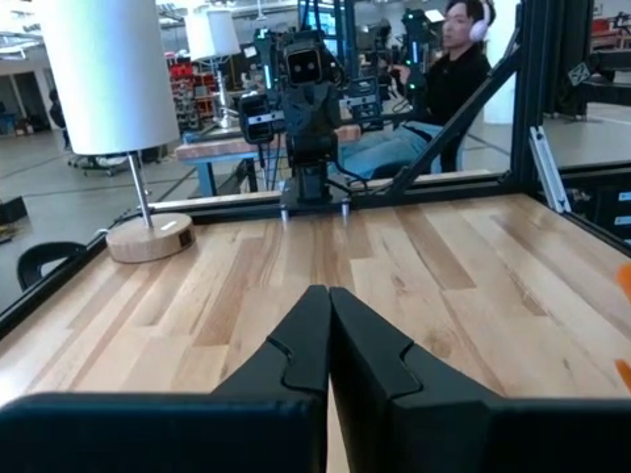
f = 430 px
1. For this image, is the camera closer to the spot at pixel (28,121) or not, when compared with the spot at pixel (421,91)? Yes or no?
No
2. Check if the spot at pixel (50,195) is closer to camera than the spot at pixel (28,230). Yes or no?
No
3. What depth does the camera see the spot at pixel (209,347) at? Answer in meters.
Approximately 0.4m
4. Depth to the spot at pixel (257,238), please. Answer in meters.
Approximately 0.7m
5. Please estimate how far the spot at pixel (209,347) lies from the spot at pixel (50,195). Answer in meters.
Approximately 5.1m
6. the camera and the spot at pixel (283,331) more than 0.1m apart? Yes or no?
No
